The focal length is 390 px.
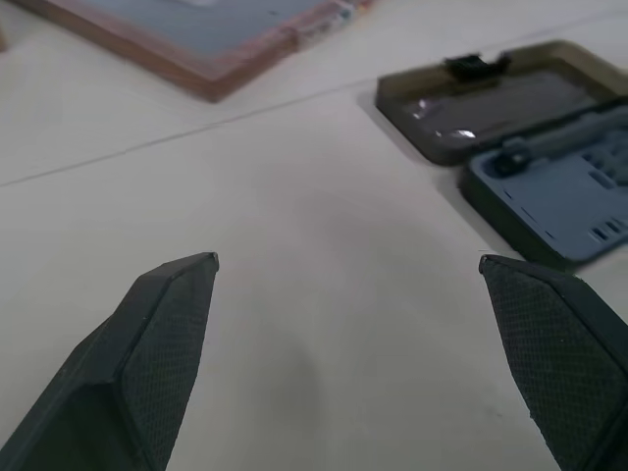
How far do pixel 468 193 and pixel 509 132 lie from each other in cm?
5.1

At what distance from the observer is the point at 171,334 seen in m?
0.07

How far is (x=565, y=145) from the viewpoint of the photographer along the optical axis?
22.1 cm

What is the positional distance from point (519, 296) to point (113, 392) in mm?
80

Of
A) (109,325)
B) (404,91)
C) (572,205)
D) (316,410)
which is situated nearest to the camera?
(109,325)

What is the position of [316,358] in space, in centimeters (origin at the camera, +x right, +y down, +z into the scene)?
(0.1, 4.6, 14.5)

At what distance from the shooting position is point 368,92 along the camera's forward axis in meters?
0.28

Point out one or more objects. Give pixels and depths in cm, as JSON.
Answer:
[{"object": "case", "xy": [535, 157], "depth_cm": 21.1}]

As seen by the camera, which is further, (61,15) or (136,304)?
(61,15)

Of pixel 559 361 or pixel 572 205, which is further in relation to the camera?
pixel 572 205

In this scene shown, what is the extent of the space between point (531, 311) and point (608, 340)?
19 mm

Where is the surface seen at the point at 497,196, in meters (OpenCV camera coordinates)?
(0.095, -0.021, 0.199)

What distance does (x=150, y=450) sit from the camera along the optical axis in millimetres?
64

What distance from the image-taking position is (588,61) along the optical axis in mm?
310

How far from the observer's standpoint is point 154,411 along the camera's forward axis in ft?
0.21

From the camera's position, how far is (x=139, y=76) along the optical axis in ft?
0.88

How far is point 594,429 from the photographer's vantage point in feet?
0.20
